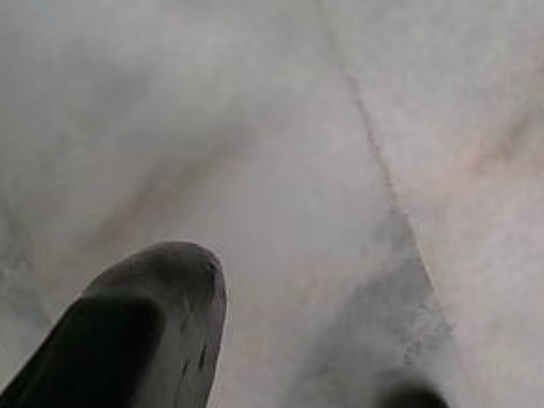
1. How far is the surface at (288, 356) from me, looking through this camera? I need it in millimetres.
Seen from the camera, the surface at (288, 356) lies at a depth of 700 millimetres.
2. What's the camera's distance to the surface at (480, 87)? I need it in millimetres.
In camera coordinates, the surface at (480, 87) has a depth of 681 millimetres.
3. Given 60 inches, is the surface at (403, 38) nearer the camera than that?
Yes
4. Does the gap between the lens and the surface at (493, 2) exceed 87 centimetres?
No
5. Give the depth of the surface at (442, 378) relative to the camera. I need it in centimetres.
The surface at (442, 378) appears at a camera distance of 67.7 centimetres.
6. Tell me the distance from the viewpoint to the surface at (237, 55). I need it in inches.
From the lens, the surface at (237, 55) is about 28.2 inches away.
